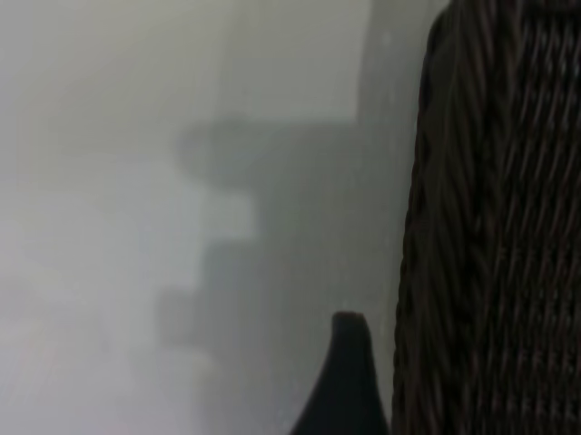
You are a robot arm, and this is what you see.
Question: distance camera pixel (26, 52)
Reply in plain English.
Answer: 25.5 cm.

Question: distance camera pixel (24, 252)
Reply in plain English.
Answer: 25.7 cm.

Question: distance camera pixel (138, 297)
Reply in plain English.
Answer: 25.9 cm.

Question: distance camera pixel (57, 313)
Reply in plain English.
Answer: 25.8 cm.

Question: distance camera pixel (345, 206)
Reply in plain English.
Answer: 26.0 cm.

